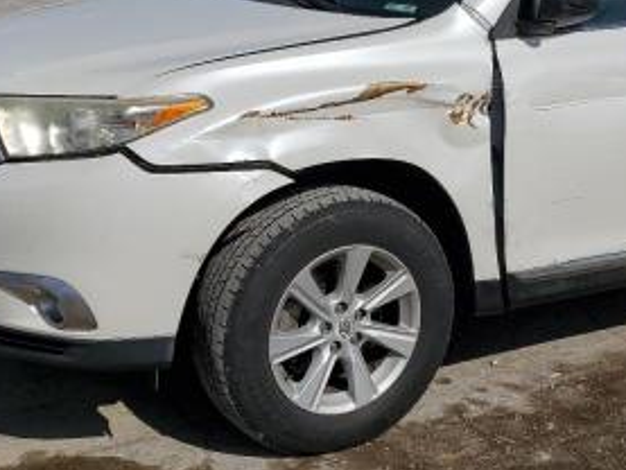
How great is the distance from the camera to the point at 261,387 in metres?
3.81

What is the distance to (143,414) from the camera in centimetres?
439

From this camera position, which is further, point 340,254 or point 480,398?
point 480,398

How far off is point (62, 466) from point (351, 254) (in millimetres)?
1084

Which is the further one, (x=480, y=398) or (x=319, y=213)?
(x=480, y=398)

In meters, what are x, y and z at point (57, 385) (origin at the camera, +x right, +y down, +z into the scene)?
(-0.88, 0.52, 4.63)

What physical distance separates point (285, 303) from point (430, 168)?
0.61 m

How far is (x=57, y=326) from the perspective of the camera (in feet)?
12.1

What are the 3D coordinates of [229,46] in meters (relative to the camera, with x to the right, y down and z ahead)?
(-0.24, -0.56, 3.84)

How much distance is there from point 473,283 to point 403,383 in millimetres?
399

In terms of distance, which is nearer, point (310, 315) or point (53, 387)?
point (310, 315)

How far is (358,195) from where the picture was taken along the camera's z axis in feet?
12.7

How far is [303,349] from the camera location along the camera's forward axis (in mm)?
3887

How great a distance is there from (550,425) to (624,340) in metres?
0.97

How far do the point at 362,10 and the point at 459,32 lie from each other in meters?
0.39

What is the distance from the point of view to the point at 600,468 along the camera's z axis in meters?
3.96

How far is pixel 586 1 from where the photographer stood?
4027 mm

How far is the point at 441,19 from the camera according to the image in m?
4.04

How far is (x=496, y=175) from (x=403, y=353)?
636 millimetres

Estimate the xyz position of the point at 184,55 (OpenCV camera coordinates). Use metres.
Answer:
(-0.37, -0.52, 3.76)

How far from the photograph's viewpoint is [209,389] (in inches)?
152
